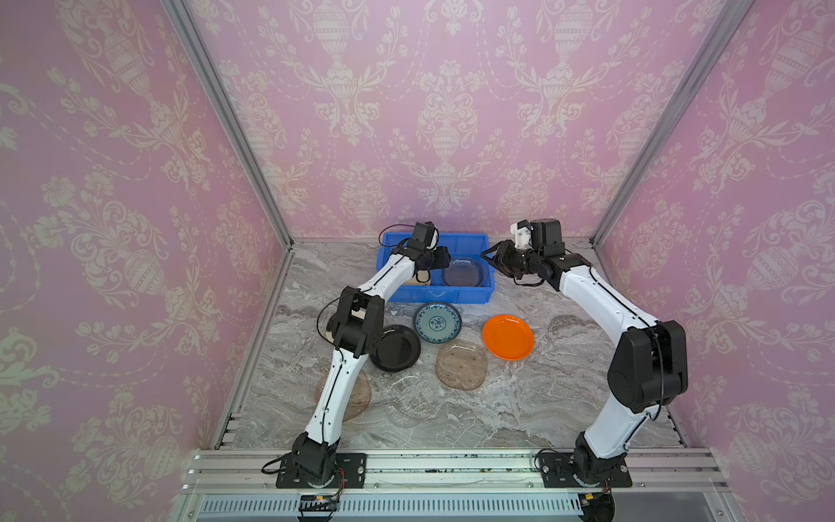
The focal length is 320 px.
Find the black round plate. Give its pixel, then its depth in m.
(390, 351), 0.946 m
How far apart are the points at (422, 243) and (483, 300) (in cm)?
30.8
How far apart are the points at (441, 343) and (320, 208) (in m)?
0.649
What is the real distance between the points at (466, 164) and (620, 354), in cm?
72.3
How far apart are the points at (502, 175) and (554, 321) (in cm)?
49.8
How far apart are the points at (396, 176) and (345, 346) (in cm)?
61.0
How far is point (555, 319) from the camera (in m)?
1.018
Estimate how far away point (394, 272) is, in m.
0.753
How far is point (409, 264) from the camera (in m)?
0.797
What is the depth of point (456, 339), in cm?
96.8
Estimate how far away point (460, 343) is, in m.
0.958
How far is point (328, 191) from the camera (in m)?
1.105
